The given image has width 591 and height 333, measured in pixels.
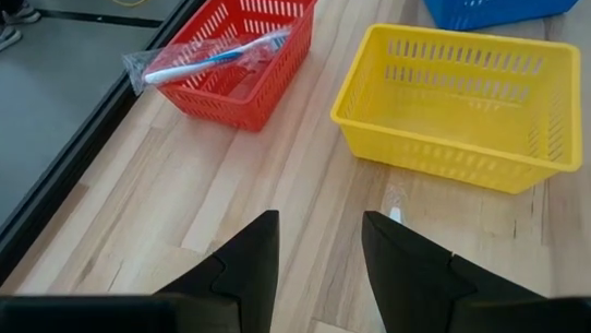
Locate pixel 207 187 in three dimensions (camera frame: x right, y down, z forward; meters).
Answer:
(-0.075, 0.018, 0.300)

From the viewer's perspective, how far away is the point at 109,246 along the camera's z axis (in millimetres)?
283

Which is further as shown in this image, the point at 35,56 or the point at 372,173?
the point at 35,56

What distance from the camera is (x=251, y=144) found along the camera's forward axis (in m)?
0.319

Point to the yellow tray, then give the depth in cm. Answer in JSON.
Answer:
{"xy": [462, 99], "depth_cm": 30.9}

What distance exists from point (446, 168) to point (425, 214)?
3.6 centimetres

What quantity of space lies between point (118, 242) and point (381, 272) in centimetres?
25.7

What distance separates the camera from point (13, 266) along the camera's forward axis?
0.929ft

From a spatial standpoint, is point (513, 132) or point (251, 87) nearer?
point (513, 132)

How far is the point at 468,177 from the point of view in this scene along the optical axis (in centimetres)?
25.6

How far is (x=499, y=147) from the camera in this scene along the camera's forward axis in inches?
10.98

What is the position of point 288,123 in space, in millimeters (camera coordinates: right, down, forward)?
(-7, -39, 326)

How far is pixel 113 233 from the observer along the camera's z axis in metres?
0.289

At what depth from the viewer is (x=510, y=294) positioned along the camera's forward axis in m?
0.058

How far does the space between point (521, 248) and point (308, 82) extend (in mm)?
228

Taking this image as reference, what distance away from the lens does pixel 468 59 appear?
287 millimetres

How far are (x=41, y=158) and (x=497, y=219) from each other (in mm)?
1804

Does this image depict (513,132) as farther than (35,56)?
No
